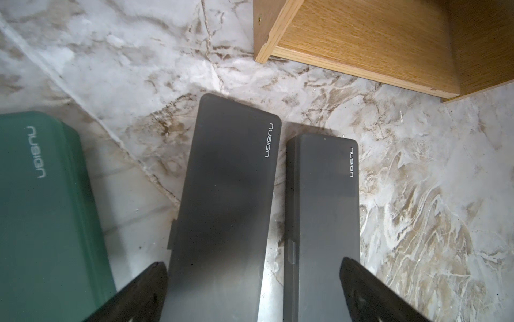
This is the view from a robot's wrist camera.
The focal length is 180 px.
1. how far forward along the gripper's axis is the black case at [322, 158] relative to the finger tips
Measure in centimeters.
9 cm.
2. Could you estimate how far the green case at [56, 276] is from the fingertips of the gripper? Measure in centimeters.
11 cm.
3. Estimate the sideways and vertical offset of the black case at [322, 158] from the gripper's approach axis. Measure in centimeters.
6 cm to the right, 2 cm up.
